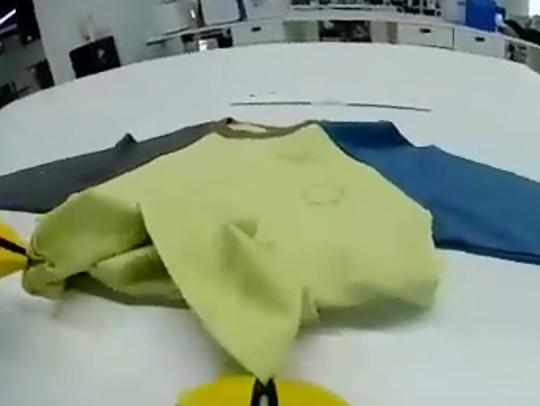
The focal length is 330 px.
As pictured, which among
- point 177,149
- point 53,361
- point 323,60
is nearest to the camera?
point 53,361

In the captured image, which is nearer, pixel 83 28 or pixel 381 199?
pixel 381 199

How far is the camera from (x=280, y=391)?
0.091 m

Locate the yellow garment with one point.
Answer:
[241, 230]

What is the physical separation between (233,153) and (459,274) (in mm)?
234

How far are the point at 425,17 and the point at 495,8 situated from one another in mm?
634

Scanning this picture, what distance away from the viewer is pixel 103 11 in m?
2.120

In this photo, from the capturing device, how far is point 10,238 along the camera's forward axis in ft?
0.572

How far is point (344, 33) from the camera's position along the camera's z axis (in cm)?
426.0

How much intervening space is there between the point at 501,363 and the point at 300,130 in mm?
275

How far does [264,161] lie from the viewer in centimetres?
31.1

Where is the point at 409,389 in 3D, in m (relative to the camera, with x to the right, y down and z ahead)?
(0.068, 0.088, 0.129)

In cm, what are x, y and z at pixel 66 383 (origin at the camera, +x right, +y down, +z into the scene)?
(-11.7, 10.3, 14.2)

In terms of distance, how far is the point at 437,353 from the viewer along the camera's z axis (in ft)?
0.465

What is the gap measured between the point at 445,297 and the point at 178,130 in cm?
36.7

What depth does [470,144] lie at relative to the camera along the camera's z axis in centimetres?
32.1

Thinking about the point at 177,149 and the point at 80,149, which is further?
the point at 80,149

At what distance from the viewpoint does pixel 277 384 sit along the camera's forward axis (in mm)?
95
